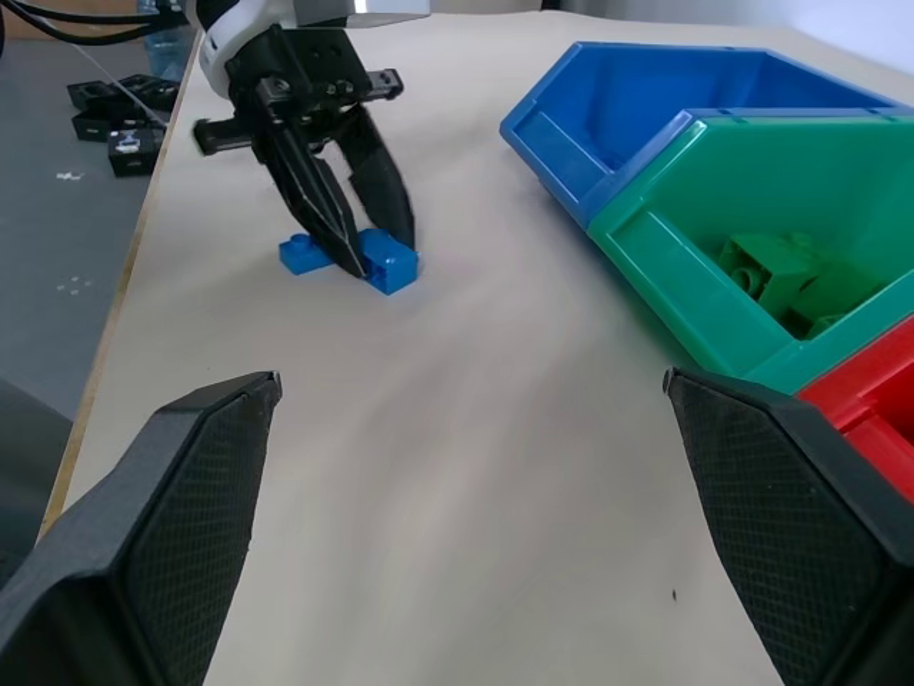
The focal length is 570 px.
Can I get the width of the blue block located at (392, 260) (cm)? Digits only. 2.2
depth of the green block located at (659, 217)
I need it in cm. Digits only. 23.5
